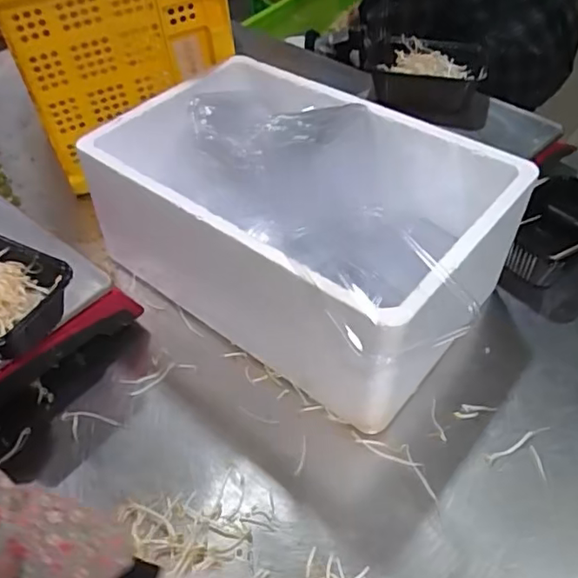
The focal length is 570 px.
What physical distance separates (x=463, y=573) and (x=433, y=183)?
446 millimetres

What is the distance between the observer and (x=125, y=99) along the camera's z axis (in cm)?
86.6

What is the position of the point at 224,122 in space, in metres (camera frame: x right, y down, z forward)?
(-0.095, -0.245, 0.837)

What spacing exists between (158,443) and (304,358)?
192mm

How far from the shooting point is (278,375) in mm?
701

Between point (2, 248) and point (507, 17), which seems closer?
point (2, 248)

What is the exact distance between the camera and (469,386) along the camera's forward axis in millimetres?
693

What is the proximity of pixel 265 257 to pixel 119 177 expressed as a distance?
231 millimetres

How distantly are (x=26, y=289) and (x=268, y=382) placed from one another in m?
0.30

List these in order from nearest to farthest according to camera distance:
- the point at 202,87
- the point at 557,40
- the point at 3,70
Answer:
the point at 202,87 < the point at 3,70 < the point at 557,40

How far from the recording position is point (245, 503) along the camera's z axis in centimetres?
59.8

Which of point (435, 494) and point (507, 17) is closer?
point (435, 494)

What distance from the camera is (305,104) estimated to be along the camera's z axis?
31.51 inches

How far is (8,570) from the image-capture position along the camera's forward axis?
0.38 meters

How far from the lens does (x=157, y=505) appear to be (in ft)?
1.95

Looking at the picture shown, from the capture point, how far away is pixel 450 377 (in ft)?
2.29

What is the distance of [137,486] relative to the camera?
60.8 centimetres

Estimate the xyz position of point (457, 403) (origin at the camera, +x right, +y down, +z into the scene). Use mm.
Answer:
(195, 133, 678)

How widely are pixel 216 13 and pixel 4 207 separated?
40.5 cm

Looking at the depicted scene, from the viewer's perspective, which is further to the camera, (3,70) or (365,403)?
(3,70)

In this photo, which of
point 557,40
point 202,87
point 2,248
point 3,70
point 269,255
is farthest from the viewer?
point 557,40

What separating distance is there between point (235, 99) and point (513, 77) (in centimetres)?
78.7

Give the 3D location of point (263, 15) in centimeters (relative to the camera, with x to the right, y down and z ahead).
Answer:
(-7.5, -81.4, 168.6)
